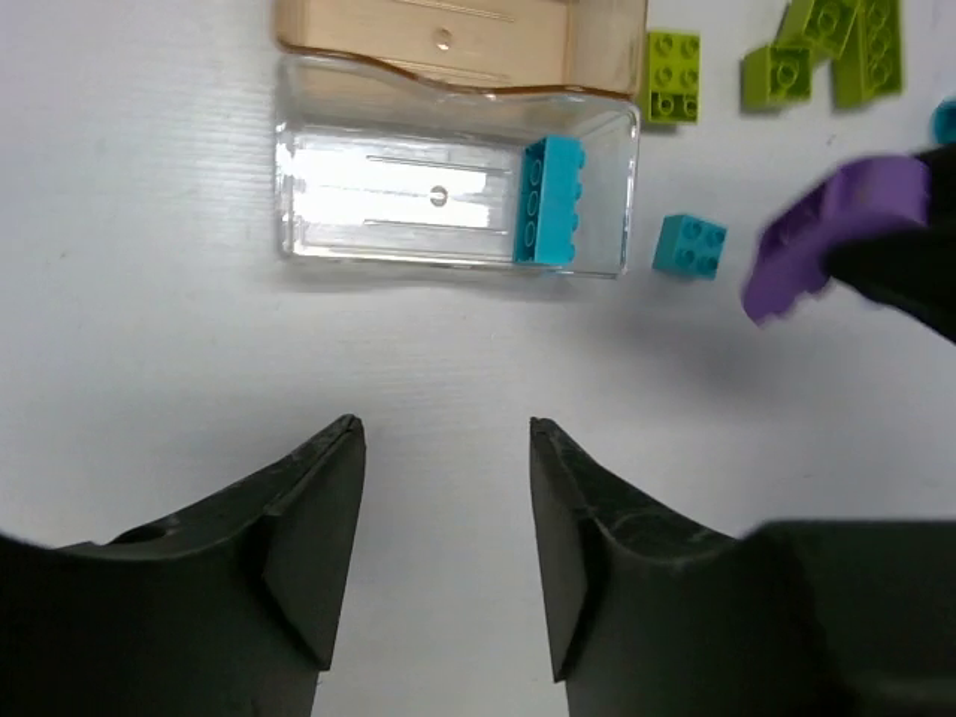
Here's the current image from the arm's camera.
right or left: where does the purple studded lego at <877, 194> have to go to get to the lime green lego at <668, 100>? Left.
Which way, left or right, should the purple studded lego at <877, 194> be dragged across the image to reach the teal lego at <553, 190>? Left.
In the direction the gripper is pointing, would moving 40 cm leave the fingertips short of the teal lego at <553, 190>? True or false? False.
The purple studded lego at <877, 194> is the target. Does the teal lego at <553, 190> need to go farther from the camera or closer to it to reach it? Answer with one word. Closer.
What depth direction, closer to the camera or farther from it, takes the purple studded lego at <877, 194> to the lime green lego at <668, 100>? Farther.
